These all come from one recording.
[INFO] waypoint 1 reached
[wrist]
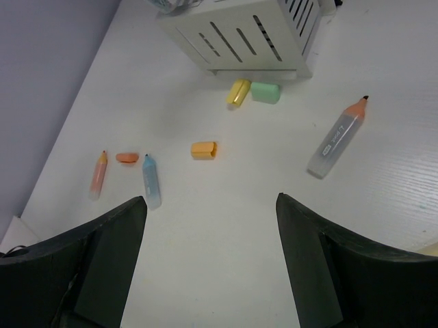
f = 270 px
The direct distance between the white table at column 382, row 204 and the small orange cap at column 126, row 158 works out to 405 millimetres.
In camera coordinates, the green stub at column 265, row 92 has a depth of 365 millimetres.
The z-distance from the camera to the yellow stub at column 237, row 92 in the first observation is 396 millimetres.
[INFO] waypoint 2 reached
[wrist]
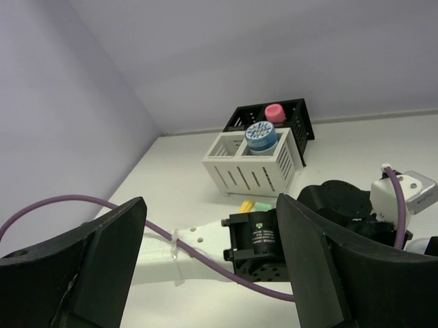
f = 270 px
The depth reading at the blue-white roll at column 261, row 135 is 545 millimetres.
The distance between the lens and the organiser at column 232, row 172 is 611 millimetres.
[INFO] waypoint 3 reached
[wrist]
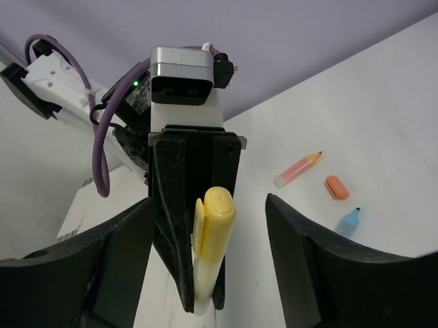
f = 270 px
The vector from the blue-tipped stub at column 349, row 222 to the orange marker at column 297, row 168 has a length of 146 millimetres.
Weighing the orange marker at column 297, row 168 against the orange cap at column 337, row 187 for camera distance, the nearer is the orange cap.
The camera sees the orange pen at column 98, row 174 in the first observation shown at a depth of 537 millimetres.
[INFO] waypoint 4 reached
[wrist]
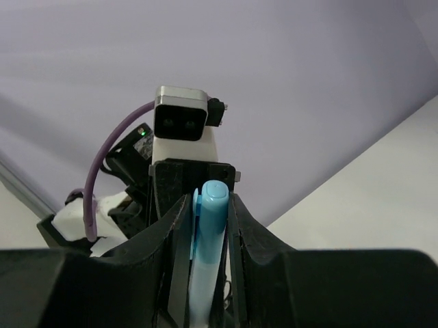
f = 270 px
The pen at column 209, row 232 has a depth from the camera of 139 millimetres.
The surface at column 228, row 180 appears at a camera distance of 219 millimetres.
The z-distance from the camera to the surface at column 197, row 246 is 147 millimetres.
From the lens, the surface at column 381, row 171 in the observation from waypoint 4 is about 587 millimetres away.
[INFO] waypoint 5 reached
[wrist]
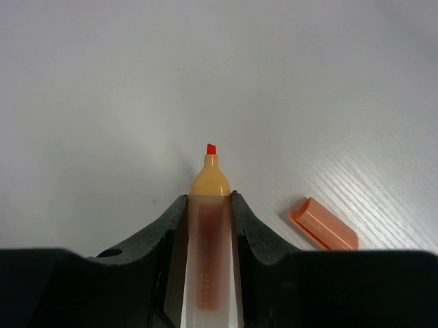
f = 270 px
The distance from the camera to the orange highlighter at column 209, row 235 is 139 millimetres.
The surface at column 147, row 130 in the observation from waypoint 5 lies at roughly 194 millimetres from the camera.
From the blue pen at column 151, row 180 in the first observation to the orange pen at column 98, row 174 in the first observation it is 162 millimetres.
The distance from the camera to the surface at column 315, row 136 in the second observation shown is 723 millimetres.
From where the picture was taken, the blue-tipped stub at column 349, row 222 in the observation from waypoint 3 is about 387 millimetres away.
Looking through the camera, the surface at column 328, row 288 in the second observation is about 80 millimetres away.
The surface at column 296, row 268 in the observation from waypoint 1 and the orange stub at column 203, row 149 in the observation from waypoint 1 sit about 296 millimetres from each other.
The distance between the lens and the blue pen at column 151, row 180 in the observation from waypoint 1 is 443 millimetres.
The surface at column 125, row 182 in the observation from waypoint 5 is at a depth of 191 millimetres.
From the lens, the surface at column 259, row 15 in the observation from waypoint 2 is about 654 millimetres away.
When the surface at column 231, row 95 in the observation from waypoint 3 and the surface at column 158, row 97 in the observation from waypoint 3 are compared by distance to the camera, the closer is the surface at column 158, row 97 in the observation from waypoint 3.
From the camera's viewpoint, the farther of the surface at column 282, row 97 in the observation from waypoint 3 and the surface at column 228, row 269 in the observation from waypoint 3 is the surface at column 282, row 97 in the observation from waypoint 3.
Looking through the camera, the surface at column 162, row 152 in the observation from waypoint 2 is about 1014 millimetres away.
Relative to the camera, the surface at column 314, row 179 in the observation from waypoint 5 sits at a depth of 183 millimetres.
